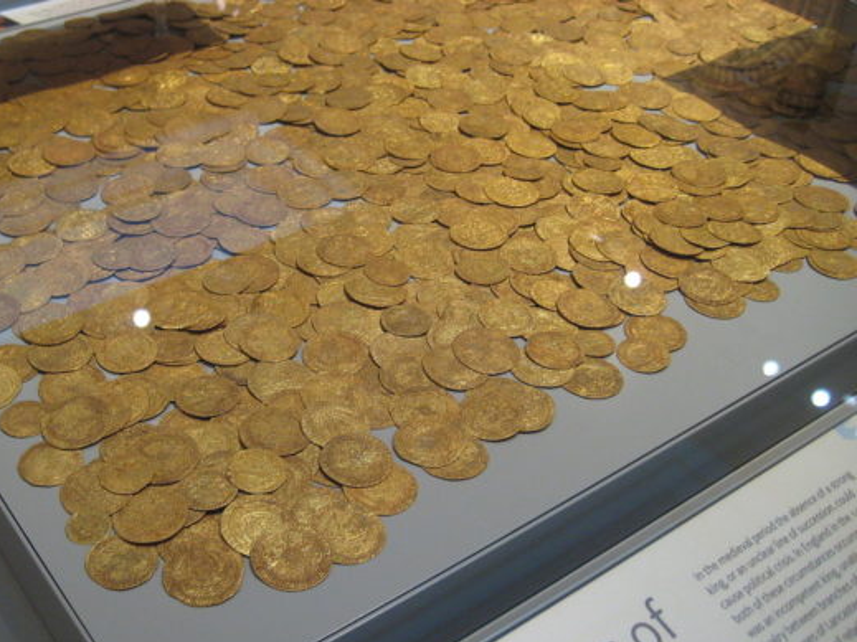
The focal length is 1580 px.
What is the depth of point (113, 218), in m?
0.861
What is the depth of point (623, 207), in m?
0.884
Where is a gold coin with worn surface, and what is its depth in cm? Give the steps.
Pixel: (291, 558)
Endpoints: (251, 557), (331, 560)
Span in pixels = √((331 − 251)² + (560 − 557)²) = 80 px
Actual span ≈ 3.4 cm
Depth = focal length × actual span / span in pixels = 1580 × 3.4 / 80 = 67.2 cm
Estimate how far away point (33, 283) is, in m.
0.817
